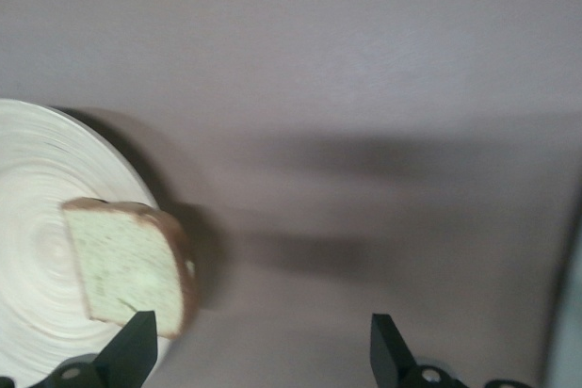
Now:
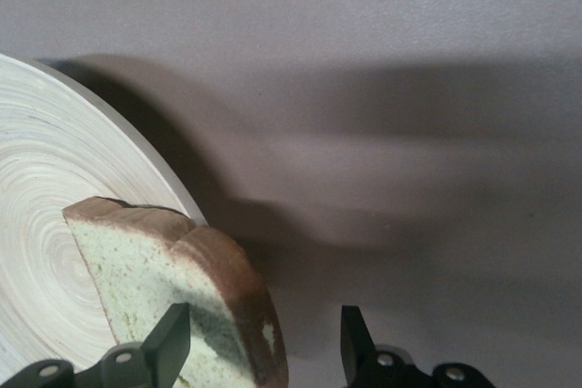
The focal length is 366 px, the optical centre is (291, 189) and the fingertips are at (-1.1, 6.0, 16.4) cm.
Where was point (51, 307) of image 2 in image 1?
[27, 282]
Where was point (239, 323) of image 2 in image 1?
[175, 258]
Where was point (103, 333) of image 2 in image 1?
[69, 300]
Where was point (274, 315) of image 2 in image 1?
[195, 258]
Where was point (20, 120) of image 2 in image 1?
[36, 144]
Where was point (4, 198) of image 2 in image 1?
[6, 198]
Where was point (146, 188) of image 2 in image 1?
[122, 190]
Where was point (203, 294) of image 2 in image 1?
[157, 244]
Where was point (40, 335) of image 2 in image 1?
[12, 306]
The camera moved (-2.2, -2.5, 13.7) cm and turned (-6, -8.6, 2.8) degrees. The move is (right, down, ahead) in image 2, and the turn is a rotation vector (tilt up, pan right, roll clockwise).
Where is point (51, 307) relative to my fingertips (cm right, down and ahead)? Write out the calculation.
In image 1: (27, 282)
Lens distortion: small
Corrected for the turn = (27, 282) rotated by (6, 8.6, -2.8) degrees = (111, 246)
Disparity in y = 246 - 307 = -61 px
Pixels from centre = 246 - 189 = 57 px
Depth = (focal length * move down - pixels from centre * move ahead) / disparity = (366 * (-2.5) - 57 * 13.7) / (-61) = (-915 - 780.9) / (-61) = -1695.9 / (-61) = 27.8 cm
Right of the camera ~ -18.5 cm
Down from the camera ~ 9.1 cm
Offset = (right, down, depth) - fingertips = (-18.5, 9.1, 27.8) - (-1.1, 6.0, 16.4) = (-17.4, 3.1, 11.4) cm
Between the fingers? no
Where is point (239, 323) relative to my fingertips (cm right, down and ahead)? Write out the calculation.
In image 1: (175, 258)
Lens distortion: small
Corrected for the turn = (175, 258) rotated by (6, 8.6, -2.8) degrees = (237, 221)
Disparity in y = 221 - 323 = -102 px
Pixels from centre = 221 - 189 = 32 px
Depth = (focal length * move down - pixels from centre * move ahead) / disparity = (366 * (-2.5) - 32 * 13.7) / (-102) = (-915 - 438.4) / (-102) = -1353.4 / (-102) = 13.3 cm
Right of the camera = (x - centre x) * depth / focal length = (239 - 291) * 13.3 / 366 = -1.9 cm
Down from the camera = (y - centre y) * depth / focal length = (323 - 189) * 13.3 / 366 = 4.9 cm
Offset = (right, down, depth) - fingertips = (-1.9, 4.9, 13.3) - (-1.1, 6.0, 16.4) = (-0.8, -1.1, -3.1) cm
Between the fingers? maybe
